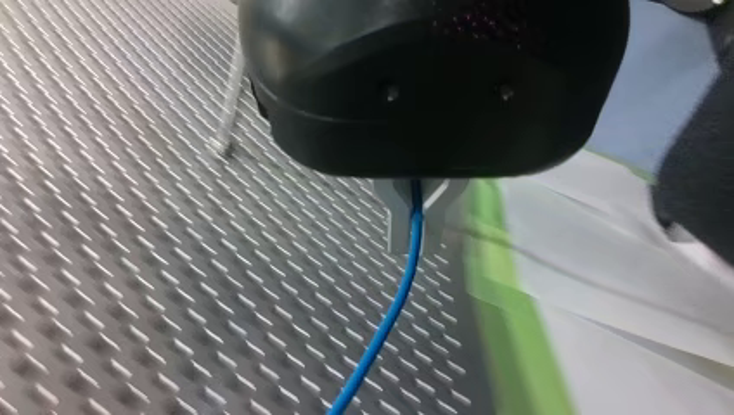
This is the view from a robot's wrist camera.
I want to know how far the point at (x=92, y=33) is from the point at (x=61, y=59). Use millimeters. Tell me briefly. Roughly 70 mm in a straight line.
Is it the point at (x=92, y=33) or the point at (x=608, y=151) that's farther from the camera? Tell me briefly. The point at (x=608, y=151), I'd say.
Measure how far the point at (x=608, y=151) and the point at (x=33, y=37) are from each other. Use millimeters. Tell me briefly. Best guess: 812 mm.
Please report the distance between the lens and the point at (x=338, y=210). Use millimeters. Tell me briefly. Somewhere near 385 mm.
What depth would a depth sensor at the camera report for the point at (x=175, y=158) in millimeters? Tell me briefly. Depth: 364 mm.
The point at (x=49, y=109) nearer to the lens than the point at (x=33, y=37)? Yes.
